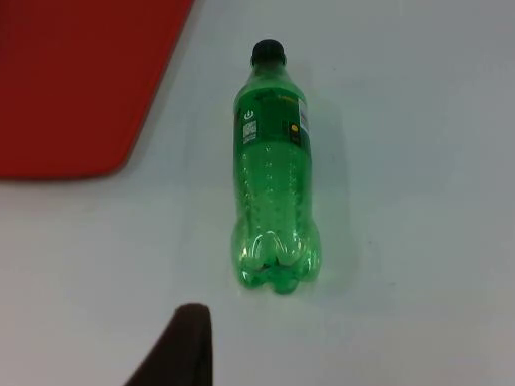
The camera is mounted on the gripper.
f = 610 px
**right or left: where does the red tray at 42,65 have to go to get to the black cap at 267,50?**
Right.

**If the red tray at 42,65 were slid to the bottle, which way would it move in the image, down or up?**
Down.

**To put the bottle at the black cap at 267,50, which way in the frame must it move? Answer with up or down.**
Up.

